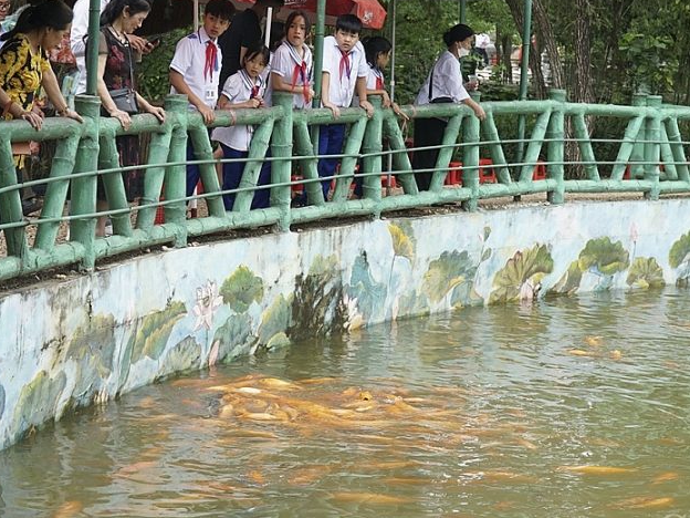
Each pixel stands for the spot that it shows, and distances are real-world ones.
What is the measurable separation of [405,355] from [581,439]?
83.0 inches

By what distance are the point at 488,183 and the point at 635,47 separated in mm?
5730

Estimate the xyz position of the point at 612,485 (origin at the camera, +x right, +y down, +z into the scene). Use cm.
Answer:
(129, 109, 662)

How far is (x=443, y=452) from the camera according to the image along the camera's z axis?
7.02 m

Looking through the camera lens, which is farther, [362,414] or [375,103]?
[375,103]

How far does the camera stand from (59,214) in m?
7.11

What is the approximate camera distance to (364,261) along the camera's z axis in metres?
9.96

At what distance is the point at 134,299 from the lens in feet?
25.3

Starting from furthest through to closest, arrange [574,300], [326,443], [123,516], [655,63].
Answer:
[655,63] > [574,300] > [326,443] > [123,516]

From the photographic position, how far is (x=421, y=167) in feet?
38.2

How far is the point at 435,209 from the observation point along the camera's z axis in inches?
432

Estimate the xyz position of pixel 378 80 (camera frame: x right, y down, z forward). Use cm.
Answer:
(28, -147, 1133)

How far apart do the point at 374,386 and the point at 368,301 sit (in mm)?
1784

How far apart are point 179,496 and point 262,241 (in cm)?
297

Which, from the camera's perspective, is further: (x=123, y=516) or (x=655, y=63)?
(x=655, y=63)

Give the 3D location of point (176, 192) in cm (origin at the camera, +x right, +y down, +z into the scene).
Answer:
(-100, -40, 821)

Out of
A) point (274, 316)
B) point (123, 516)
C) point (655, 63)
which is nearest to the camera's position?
point (123, 516)

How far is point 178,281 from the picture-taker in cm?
814

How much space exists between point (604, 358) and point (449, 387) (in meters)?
1.56

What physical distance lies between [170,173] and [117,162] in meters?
0.64

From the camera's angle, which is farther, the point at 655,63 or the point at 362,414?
the point at 655,63

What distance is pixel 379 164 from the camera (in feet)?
33.1

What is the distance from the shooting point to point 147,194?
8001 mm
